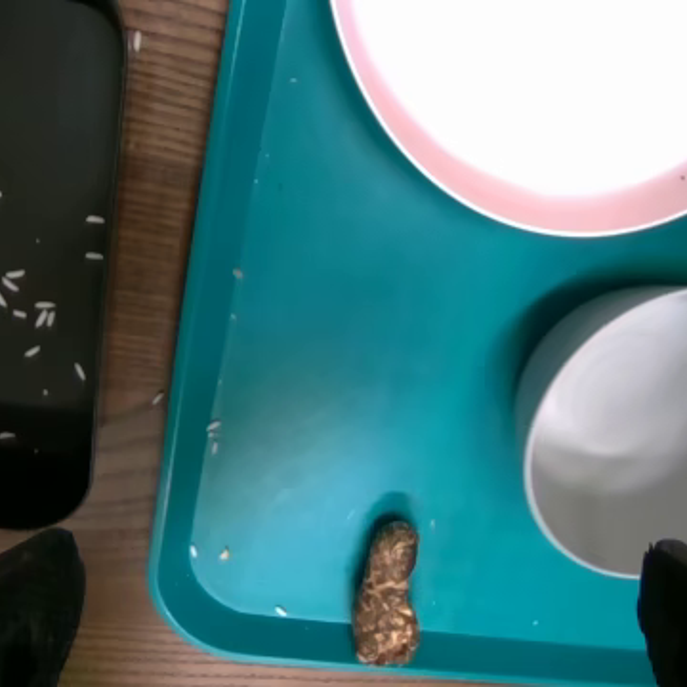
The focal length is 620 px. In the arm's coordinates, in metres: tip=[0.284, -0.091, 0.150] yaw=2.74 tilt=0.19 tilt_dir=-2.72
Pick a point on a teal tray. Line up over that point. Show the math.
Teal tray: pixel (373, 302)
Spot straight below the gripper: (311, 307)
Offset right in the picture ≈ 0.024 m
Offset up in the picture ≈ 0.002 m
Picture right, in the arm's axes = (cos(yaw), sin(yaw)) = (cos(2.74), sin(2.74)) = (-0.920, 0.391)
Picture up, in the arm's axes = (-sin(yaw), cos(yaw)) = (-0.391, -0.920)
Move = offset right · picture right + offset up · picture up = 0.024 · (-0.920, 0.391) + 0.002 · (-0.391, -0.920) = (-0.023, 0.008) m
New position = tip + move = (0.284, -0.091) + (-0.023, 0.008) = (0.261, -0.083) m
Distance to move = √((-0.023)² + 0.008²) = 0.024 m
Lined up already (within 0.02 m)? 0.024 ≥ 0.02, so no
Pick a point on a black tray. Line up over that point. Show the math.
Black tray: pixel (33, 134)
Spot straight below the gripper: (311, 307)
Offset right in the picture ≈ -0.094 m
Offset up in the picture ≈ 0.065 m
Picture right, in the arm's axes = (cos(yaw), sin(yaw)) = (cos(2.74), sin(2.74)) = (-0.920, 0.391)
Picture up, in the arm's axes = (-sin(yaw), cos(yaw)) = (-0.391, -0.920)
Move = offset right · picture right + offset up · picture up = -0.094 · (-0.920, 0.391) + 0.065 · (-0.391, -0.920) = (0.061, -0.097) m
New position = tip + move = (0.284, -0.091) + (0.061, -0.097) = (0.345, -0.188) m
Distance to move = √(0.061² + (-0.097)²) = 0.115 m
Lined up already (within 0.02 m)? 0.115 ≥ 0.02, so no
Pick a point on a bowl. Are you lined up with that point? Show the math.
Bowl: pixel (665, 382)
Spot straight below the gripper: (311, 307)
Offset right in the picture ≈ 0.151 m
Offset up in the picture ≈ -0.035 m
Picture right, in the arm's axes = (cos(yaw), sin(yaw)) = (cos(2.74), sin(2.74)) = (-0.920, 0.391)
Picture up, in the arm's axes = (-sin(yaw), cos(yaw)) = (-0.391, -0.920)
Move = offset right · picture right + offset up · picture up = 0.151 · (-0.920, 0.391) + (-0.035) · (-0.391, -0.920) = (-0.125, 0.091) m
New position = tip + move = (0.284, -0.091) + (-0.125, 0.091) = (0.159, 0.000) m
Distance to move = √((-0.125)² + 0.091²) = 0.155 m
Lined up (within 0.02 m)? 0.155 ≥ 0.02, so no
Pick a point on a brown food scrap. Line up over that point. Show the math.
Brown food scrap: pixel (386, 632)
Spot straight below the gripper: (311, 307)
Offset right in the picture ≈ 0.028 m
Offset up in the picture ≈ -0.141 m
Picture right, in the arm's axes = (cos(yaw), sin(yaw)) = (cos(2.74), sin(2.74)) = (-0.920, 0.391)
Picture up, in the arm's axes = (-sin(yaw), cos(yaw)) = (-0.391, -0.920)
Move = offset right · picture right + offset up · picture up = 0.028 · (-0.920, 0.391) + (-0.141) · (-0.391, -0.920) = (0.029, 0.141) m
New position = tip + move = (0.284, -0.091) + (0.029, 0.141) = (0.313, 0.050) m
Distance to move = √(0.029² + 0.141²) = 0.144 m
Lined up already (within 0.02 m)? 0.144 ≥ 0.02, so no
